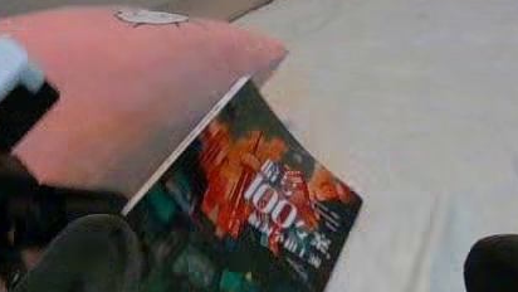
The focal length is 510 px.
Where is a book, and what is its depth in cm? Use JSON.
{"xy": [242, 223], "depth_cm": 35.1}
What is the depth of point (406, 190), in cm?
44.0
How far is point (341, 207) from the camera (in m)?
0.41
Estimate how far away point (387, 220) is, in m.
0.41
